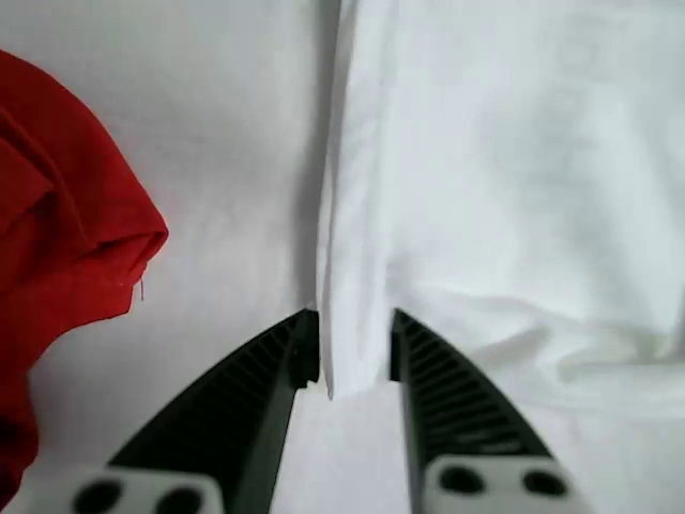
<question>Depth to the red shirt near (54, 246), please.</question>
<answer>155 mm</answer>
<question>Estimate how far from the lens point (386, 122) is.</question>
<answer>170 mm</answer>
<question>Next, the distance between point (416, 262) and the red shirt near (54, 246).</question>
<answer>123 mm</answer>
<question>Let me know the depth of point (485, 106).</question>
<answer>168 mm</answer>
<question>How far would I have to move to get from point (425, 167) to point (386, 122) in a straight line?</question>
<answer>21 mm</answer>
